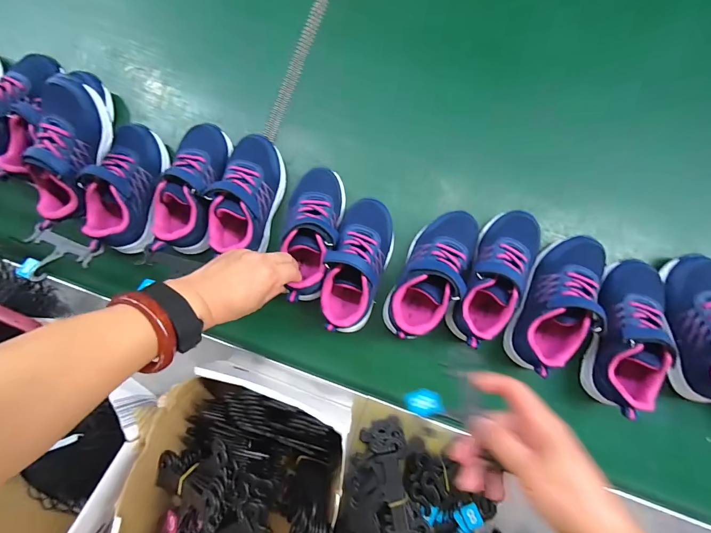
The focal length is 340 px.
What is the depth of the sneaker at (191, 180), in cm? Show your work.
Edges: (209, 123), (178, 252)
True span parallel to the image plane ≈ 17.3 cm
Span in the image = √((209 - 178)² + (252 - 123)²) = 133 px
Depth = focal length × true span / span in the image = 340 × 17.3 / 133 = 44.2 cm
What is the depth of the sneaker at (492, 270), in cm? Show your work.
Edges: (524, 211), (467, 345)
True span parallel to the image plane ≈ 17.2 cm
Span in the image = √((524 - 467)² + (345 - 211)²) = 146 px
Depth = focal length × true span / span in the image = 340 × 17.2 / 146 = 40.1 cm
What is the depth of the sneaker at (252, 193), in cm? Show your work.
Edges: (260, 134), (222, 253)
True span parallel to the image plane ≈ 15.9 cm
Span in the image = √((260 - 222)² + (253 - 134)²) = 125 px
Depth = focal length × true span / span in the image = 340 × 15.9 / 125 = 43.2 cm
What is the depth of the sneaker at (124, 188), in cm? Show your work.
Edges: (136, 123), (108, 246)
True span parallel to the image plane ≈ 16.5 cm
Span in the image = √((136 - 108)² + (246 - 123)²) = 126 px
Depth = focal length × true span / span in the image = 340 × 16.5 / 126 = 44.5 cm
